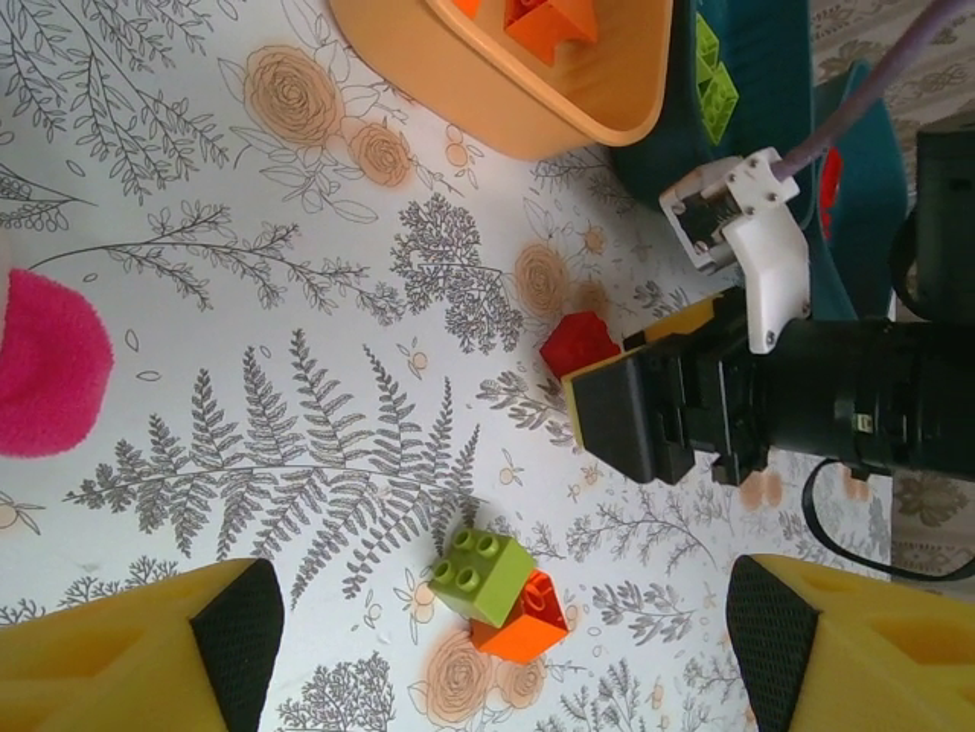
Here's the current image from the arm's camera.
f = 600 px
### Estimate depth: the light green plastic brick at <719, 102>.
0.435 metres

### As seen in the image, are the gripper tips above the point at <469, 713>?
yes

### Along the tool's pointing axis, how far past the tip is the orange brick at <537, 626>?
0.112 metres

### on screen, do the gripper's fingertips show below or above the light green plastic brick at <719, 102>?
below

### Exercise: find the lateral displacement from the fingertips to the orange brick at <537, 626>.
right 0.017 metres

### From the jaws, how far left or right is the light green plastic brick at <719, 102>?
right 0.164 metres

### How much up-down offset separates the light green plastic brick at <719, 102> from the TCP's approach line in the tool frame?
up 0.057 metres

